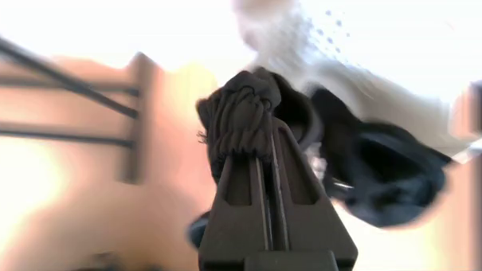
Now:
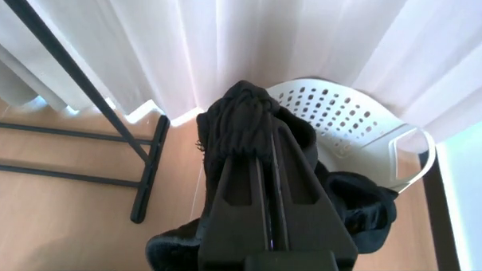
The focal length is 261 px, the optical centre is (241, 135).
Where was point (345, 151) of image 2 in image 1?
[375, 88]
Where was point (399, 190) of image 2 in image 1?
[456, 153]
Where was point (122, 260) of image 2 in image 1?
[121, 220]
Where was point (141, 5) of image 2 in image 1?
out of view
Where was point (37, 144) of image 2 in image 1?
[8, 98]
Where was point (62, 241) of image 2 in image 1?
[58, 202]
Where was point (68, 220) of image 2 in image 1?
[60, 181]
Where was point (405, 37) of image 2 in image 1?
out of view
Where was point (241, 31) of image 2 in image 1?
out of view
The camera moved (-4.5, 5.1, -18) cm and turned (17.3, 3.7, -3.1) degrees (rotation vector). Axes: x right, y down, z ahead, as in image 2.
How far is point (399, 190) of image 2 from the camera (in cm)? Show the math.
In image 1: (456, 153)
Lens distortion: small
Without the rotation = (456, 153) rotated by (-17.3, -3.7, 3.1) degrees = (440, 245)
Shift in y = 245 - 190 = 55 px
Pixels from centre = 245 - 135 = 110 px
Depth = (focal length · move down - pixels from centre · move ahead) / shift = (261 · 5.1 - 110 · (-18)) / 55 = (1331.1 - (-1980)) / 55 = 3311.1 / 55 = 60.2 cm
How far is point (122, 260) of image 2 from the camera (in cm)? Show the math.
In image 1: (121, 220)
Lens distortion: small
Without the rotation = (121, 220) rotated by (-17.3, -3.7, 3.1) degrees = (70, 316)
Shift in y = 316 - 260 = 56 px
Pixels from centre = 316 - 135 = 181 px
Depth = (focal length · move down - pixels from centre · move ahead) / shift = (261 · 5.1 - 181 · (-18)) / 56 = (1331.1 - (-3258)) / 56 = 4589.1 / 56 = 81.9 cm
